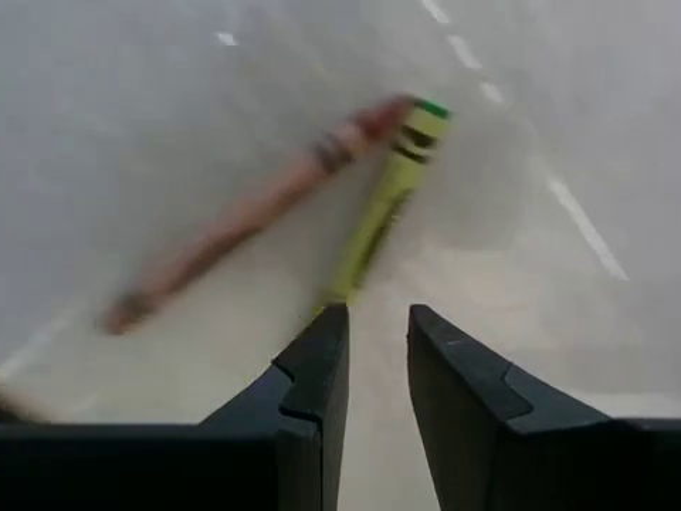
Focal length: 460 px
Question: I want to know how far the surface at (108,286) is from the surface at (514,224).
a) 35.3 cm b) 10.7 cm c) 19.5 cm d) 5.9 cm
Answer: b)

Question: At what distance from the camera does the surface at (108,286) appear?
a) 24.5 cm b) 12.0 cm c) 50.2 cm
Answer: b)

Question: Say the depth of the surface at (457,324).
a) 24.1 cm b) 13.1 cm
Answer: b)

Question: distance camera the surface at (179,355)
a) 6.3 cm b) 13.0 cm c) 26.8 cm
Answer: b)

